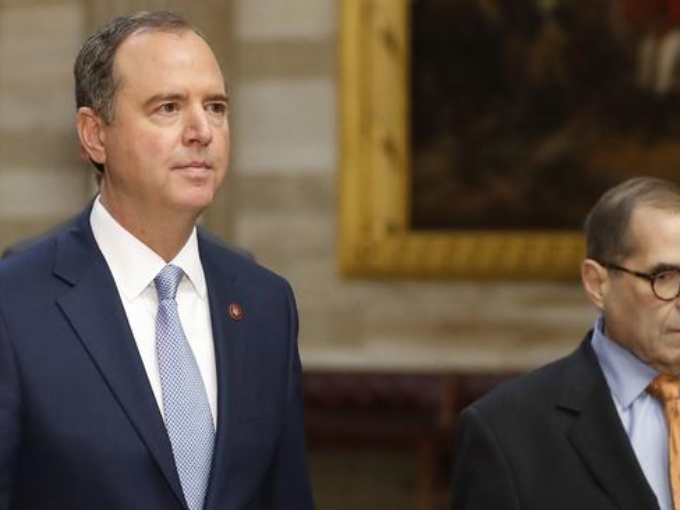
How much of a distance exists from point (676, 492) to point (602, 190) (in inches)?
530

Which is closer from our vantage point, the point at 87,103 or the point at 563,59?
the point at 87,103

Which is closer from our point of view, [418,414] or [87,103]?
[87,103]

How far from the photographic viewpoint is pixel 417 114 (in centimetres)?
2131

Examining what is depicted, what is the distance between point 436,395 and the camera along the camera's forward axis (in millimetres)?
20622

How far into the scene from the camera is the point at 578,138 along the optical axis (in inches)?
826

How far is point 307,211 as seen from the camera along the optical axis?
2141 cm

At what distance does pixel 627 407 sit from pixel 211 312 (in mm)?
1469

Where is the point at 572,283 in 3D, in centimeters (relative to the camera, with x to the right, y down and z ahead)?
(152, 19, 2096)

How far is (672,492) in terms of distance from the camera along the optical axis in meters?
7.43

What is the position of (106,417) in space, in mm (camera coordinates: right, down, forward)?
(-459, 319, 6311)

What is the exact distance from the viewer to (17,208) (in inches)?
870

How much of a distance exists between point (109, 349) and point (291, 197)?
15.0 m

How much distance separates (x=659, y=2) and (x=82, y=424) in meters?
14.9

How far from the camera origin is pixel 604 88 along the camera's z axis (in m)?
20.9

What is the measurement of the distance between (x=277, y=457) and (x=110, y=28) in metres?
1.01

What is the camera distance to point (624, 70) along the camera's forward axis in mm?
20851

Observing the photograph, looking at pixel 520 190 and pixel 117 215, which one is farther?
pixel 520 190

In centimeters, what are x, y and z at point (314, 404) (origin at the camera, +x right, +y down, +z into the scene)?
(-17, 97, 2070)

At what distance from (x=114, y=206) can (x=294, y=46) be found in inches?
586

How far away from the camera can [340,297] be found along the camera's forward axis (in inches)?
841
